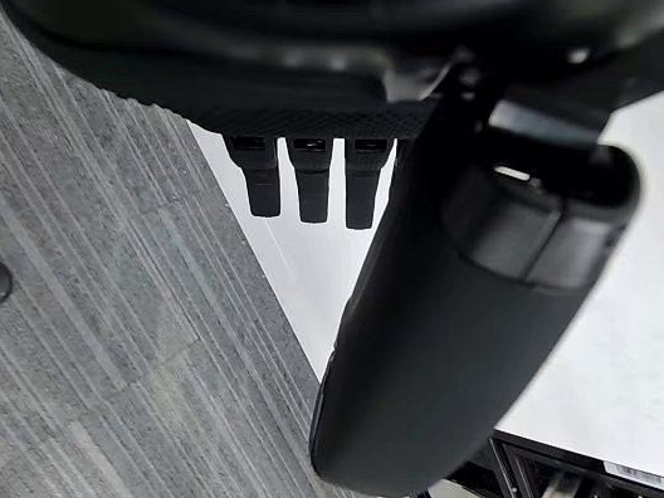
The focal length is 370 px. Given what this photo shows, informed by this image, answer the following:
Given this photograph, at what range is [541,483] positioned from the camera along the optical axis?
0.427m

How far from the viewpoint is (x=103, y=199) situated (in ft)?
1.832

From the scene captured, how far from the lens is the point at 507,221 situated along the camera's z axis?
0.134 ft

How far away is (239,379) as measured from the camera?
65.1 centimetres

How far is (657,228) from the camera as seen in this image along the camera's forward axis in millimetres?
232

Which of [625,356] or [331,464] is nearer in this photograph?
[331,464]

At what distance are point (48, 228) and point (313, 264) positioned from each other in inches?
14.29

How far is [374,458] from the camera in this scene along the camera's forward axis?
6.4 centimetres

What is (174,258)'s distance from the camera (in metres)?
0.608

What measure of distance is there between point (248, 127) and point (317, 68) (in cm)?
3.7

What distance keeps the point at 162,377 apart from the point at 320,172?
0.551 m

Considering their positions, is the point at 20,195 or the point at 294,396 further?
the point at 294,396

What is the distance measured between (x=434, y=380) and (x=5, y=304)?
61.6 centimetres

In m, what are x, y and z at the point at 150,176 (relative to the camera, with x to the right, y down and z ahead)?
(-0.285, -0.114, 0.596)

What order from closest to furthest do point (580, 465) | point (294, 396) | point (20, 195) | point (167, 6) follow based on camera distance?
point (167, 6) → point (580, 465) → point (20, 195) → point (294, 396)

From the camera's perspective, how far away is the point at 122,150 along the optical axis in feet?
1.892

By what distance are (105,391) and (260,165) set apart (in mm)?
550

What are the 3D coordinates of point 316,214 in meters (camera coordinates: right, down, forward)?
(-0.008, -0.017, 0.182)

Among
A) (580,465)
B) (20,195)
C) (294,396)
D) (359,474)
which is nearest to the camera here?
(359,474)

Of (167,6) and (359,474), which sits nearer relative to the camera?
(167,6)

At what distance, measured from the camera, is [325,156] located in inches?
5.44

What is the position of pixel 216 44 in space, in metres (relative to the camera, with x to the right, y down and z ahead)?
(-0.014, -0.024, 0.045)

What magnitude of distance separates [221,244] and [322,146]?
555 mm
